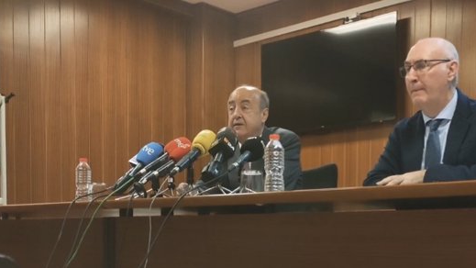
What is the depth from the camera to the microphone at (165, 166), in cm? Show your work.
Edge pixels: (184, 136), (139, 193)
Real size across the line of sight ~ 21.4 cm
Size in pixels = sqrt((184 - 139)**2 + (193 - 136)**2) = 73 px
Focal length ~ 600 px
Distance = focal length * real size / size in pixels = 600 * 21.4 / 73 = 175.9 cm
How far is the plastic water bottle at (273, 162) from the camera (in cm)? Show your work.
Edge pixels: (273, 133), (274, 191)
Real size across the line of sight ~ 21.1 cm
Size in pixels = sqrt((274 - 273)**2 + (191 - 133)**2) = 58 px
Distance = focal length * real size / size in pixels = 600 * 21.1 / 58 = 218.3 cm
